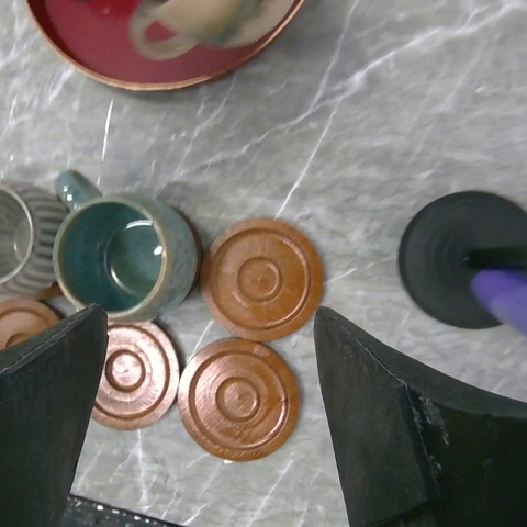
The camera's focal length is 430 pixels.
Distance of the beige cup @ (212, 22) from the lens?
I'd say 25.7 centimetres.

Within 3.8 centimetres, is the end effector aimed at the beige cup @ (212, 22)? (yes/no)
Yes.

